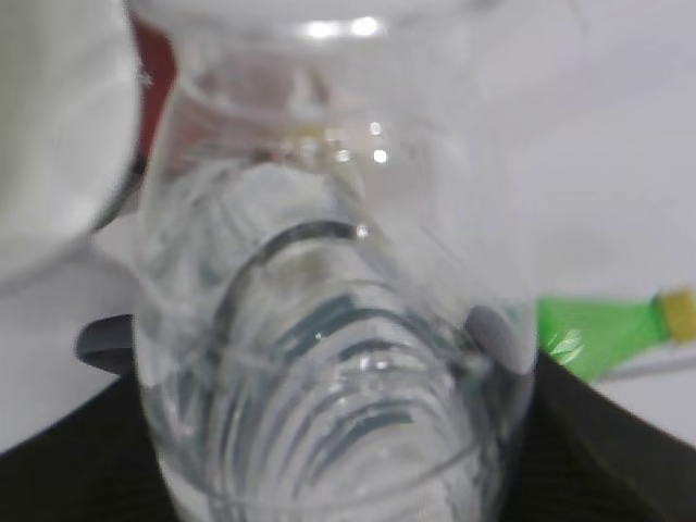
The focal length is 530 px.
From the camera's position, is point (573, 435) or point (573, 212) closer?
point (573, 435)

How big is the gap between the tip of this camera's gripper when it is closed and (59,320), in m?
0.182

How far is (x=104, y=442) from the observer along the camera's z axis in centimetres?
7.1

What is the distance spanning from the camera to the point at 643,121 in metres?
0.347

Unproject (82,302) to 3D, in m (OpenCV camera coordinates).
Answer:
(-0.128, 0.029, 0.257)

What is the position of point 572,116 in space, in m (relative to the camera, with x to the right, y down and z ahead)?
(0.152, -0.085, 0.368)

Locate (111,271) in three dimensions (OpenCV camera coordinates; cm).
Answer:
(-12.2, 1.5, 27.3)

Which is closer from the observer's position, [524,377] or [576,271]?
[524,377]

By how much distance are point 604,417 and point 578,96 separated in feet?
1.097

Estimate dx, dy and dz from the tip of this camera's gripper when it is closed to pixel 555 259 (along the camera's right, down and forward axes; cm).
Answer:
(13.7, -1.3, 23.4)

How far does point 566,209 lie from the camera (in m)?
0.366

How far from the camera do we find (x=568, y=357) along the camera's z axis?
0.303 meters

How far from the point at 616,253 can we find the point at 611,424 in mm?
308

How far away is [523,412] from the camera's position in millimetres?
89

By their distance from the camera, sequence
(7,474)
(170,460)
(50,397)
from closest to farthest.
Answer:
(7,474) < (170,460) < (50,397)

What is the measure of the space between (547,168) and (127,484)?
35.7 cm

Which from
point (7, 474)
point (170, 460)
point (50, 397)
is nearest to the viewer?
point (7, 474)

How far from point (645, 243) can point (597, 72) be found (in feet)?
0.383

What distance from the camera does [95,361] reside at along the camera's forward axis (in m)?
0.245

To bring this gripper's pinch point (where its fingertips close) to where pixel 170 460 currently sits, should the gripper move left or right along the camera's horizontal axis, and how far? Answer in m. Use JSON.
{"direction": "left", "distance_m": 0.028}

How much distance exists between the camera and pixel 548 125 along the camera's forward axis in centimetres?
37.6

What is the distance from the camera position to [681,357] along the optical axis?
0.361 metres

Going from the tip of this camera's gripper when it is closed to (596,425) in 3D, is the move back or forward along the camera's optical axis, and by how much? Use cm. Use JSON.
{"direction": "back", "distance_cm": 4.6}

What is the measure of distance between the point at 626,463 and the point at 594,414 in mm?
13

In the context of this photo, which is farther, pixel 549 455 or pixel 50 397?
pixel 50 397

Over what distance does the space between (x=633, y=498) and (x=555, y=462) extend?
0.064 ft

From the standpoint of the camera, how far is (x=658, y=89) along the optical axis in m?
0.339
